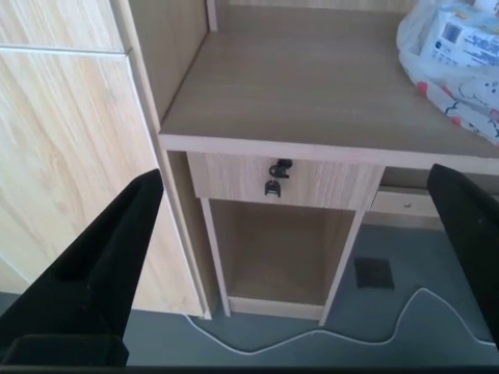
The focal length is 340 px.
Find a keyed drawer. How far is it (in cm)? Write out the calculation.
Location: (322, 185)
Edge pixels: (192, 174), (369, 188)
Apparent size = √((369 - 192)² + (188 - 174)²) = 178 px
True size ≈ 26.5 cm
Distance from the camera = focal length × true size / apparent size = 340 × 26.5 / 178 = 50.6 cm
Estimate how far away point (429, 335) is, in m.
0.93
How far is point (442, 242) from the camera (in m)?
1.10
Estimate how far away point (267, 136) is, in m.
0.44
